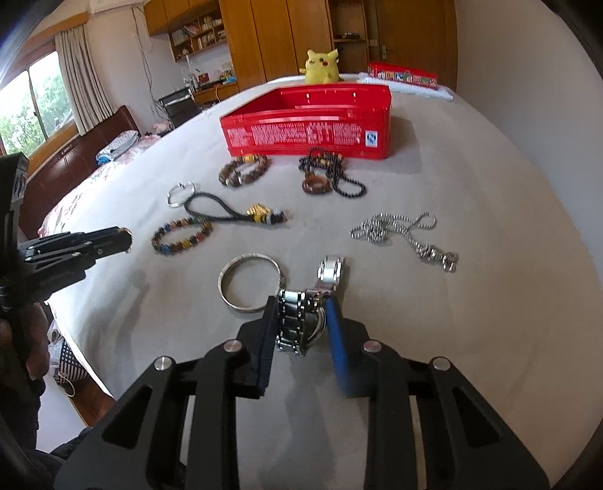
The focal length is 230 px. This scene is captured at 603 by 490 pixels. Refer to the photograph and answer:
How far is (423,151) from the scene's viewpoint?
0.279 meters

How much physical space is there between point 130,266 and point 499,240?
0.380 meters

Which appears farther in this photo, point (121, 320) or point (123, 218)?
point (123, 218)

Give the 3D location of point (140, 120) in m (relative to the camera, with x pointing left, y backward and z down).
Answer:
(2.021, -2.019, -1.578)

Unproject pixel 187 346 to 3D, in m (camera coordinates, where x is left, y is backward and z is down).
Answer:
(0.082, -0.139, 0.070)

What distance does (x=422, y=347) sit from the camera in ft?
0.393

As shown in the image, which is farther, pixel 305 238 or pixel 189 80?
pixel 189 80

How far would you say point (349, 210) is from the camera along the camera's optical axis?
210 mm

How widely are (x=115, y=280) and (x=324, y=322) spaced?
0.227 metres

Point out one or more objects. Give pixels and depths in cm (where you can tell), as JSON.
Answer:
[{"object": "silver chain", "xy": [399, 230]}, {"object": "band", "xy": [331, 268]}, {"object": "steel link watch", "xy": [297, 325], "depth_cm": 11.7}]

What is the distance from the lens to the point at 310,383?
0.384 ft

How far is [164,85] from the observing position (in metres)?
2.156

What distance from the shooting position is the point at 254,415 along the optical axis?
10.6cm

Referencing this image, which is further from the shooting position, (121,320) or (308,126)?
(308,126)

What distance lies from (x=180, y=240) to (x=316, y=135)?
20.6cm

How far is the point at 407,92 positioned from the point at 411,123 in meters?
0.382

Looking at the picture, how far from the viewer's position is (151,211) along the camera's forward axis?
0.266 metres

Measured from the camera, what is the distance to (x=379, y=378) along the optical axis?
6.1 centimetres
